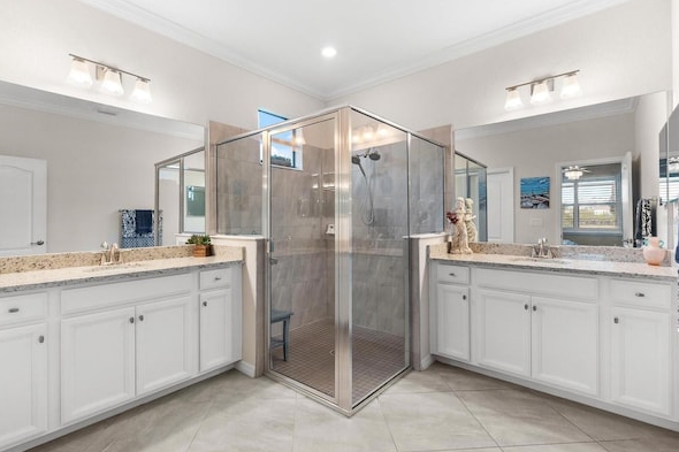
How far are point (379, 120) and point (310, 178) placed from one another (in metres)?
0.69

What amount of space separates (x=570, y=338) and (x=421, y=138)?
189 cm

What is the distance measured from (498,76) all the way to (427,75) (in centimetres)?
70

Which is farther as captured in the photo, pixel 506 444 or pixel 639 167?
pixel 639 167

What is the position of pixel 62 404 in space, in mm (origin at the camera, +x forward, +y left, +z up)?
(1872, 1506, -969)

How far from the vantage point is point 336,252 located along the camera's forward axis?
2330 millimetres

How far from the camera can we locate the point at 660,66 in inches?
92.9

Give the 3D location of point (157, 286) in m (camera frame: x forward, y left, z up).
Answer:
(2.27, 1.21, -0.40)

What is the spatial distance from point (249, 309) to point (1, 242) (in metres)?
1.61

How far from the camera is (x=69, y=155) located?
2.31 meters

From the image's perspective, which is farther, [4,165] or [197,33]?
[197,33]

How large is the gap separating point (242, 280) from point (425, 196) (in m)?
1.75

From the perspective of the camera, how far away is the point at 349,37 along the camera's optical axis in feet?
9.86

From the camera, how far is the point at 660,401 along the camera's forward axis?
1985mm

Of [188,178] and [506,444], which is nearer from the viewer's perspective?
[506,444]

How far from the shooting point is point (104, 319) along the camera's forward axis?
202 centimetres

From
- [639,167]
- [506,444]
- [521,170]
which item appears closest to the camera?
[506,444]

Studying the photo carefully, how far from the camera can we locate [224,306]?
2694mm

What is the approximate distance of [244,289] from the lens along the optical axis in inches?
111

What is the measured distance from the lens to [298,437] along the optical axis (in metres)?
1.99

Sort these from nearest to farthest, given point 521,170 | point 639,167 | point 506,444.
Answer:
1. point 506,444
2. point 639,167
3. point 521,170

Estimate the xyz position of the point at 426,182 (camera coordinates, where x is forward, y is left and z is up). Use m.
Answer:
(3.11, -0.79, 0.40)

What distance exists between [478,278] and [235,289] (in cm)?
193
